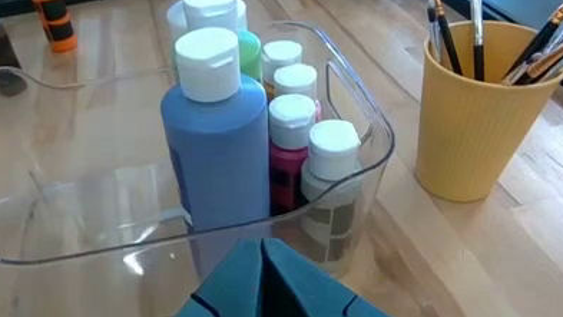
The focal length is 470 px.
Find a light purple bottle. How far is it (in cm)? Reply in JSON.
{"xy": [215, 105], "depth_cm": 20.6}
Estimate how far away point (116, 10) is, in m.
0.642
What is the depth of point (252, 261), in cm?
9.1
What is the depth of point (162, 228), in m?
0.348
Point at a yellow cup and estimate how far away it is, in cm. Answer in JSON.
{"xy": [479, 114], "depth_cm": 27.7}
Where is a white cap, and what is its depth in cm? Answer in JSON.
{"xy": [208, 45], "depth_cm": 19.5}
